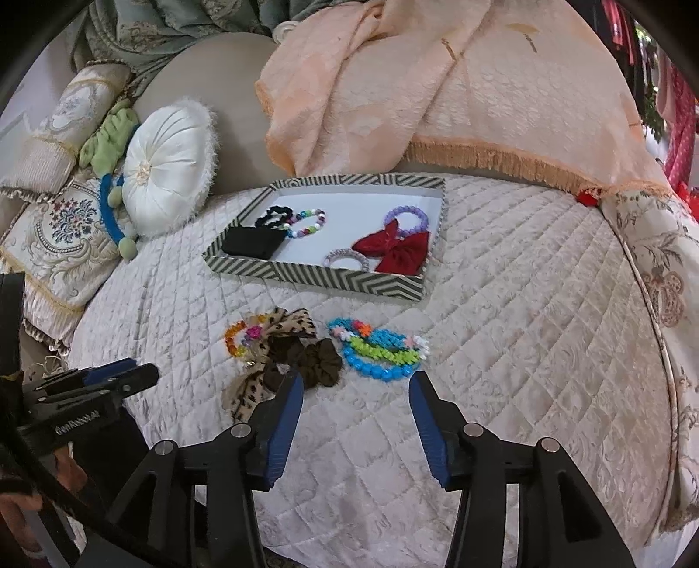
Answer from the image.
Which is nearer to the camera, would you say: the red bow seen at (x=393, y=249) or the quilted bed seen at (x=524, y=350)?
the quilted bed

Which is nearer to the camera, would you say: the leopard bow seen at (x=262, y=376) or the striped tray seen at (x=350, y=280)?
the leopard bow

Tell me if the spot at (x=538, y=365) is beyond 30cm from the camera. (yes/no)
no

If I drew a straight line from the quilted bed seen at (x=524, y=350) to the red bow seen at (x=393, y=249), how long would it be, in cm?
18cm

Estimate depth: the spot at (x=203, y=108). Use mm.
458mm

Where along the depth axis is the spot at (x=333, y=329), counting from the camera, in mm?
259mm

